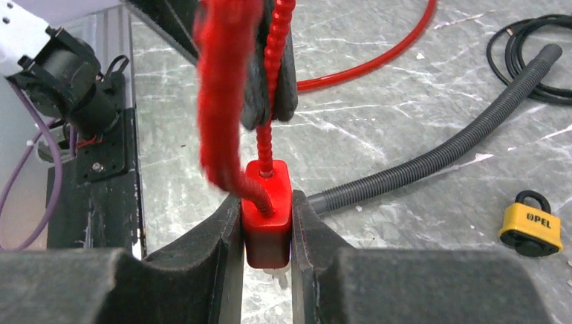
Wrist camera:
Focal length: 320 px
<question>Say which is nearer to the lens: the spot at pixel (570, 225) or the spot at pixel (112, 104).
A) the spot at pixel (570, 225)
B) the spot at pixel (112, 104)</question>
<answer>A)</answer>
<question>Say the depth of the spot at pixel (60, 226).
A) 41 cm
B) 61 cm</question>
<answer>A)</answer>
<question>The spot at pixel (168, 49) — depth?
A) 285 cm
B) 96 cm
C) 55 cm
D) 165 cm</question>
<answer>C)</answer>
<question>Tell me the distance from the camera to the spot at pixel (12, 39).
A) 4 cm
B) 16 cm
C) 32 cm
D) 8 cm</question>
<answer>C)</answer>
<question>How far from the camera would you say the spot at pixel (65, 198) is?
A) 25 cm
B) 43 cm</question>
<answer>B)</answer>
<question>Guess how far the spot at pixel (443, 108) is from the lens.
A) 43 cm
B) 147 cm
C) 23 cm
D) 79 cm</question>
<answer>A)</answer>
